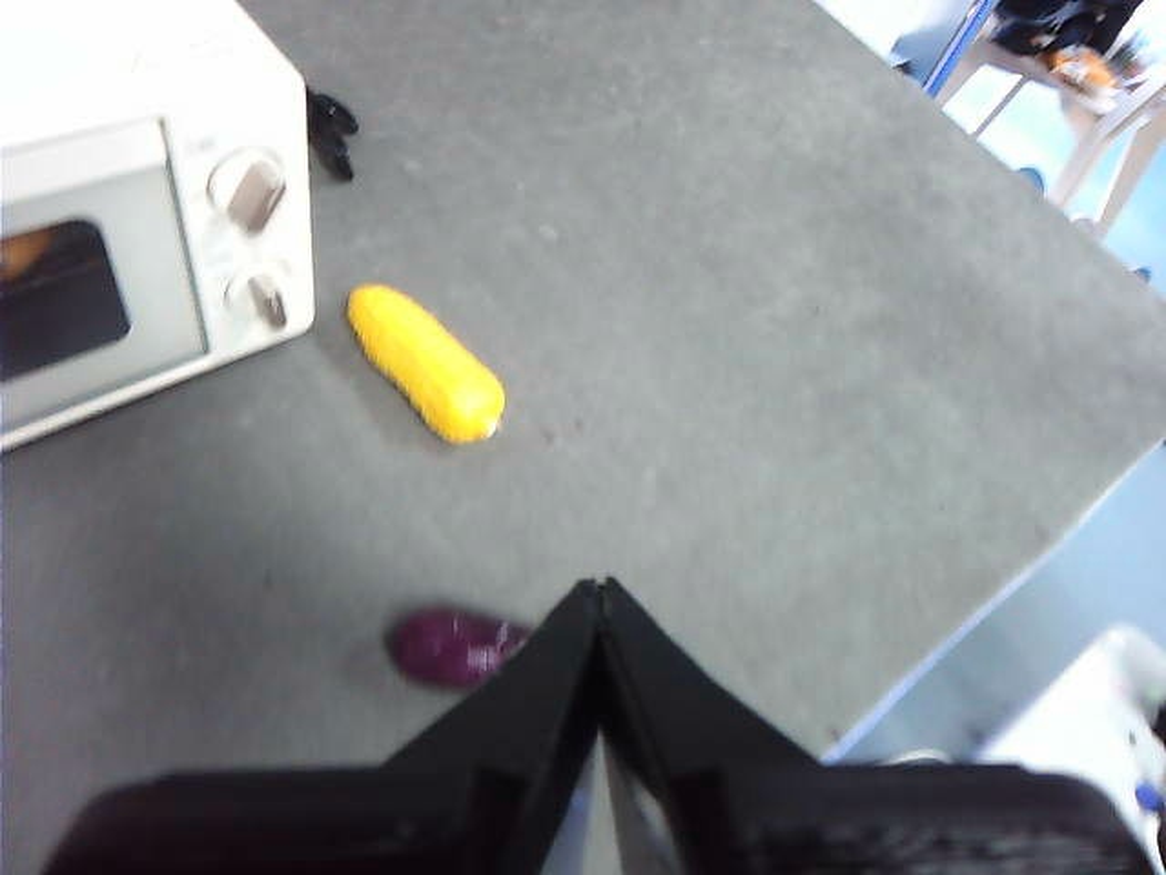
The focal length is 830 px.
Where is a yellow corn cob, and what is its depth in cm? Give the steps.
Pixel: (456, 392)
Endpoints: (397, 386), (450, 333)
Apparent size = sqrt((450 - 397)^2 + (386 - 333)^2) = 75 px
Real size ≈ 4.6 cm
Distance = focal length * real size / apparent size = 830 * 4.6 / 75 = 50.9 cm
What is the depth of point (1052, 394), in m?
0.695
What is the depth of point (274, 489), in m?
0.475
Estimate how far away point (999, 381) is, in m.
0.686
